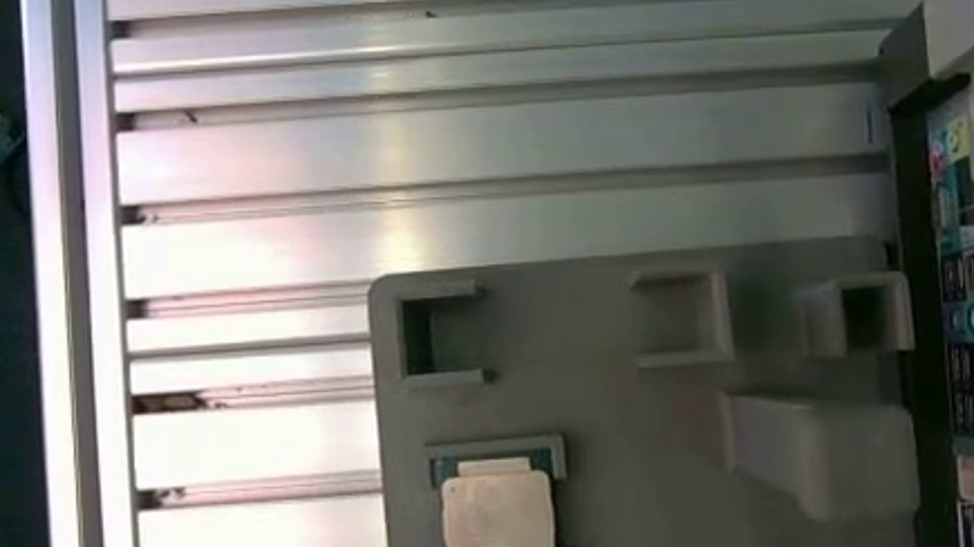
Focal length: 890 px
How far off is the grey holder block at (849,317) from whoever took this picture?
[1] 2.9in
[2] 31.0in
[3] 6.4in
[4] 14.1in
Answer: [4]
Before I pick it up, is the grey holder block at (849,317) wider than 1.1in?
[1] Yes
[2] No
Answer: [1]
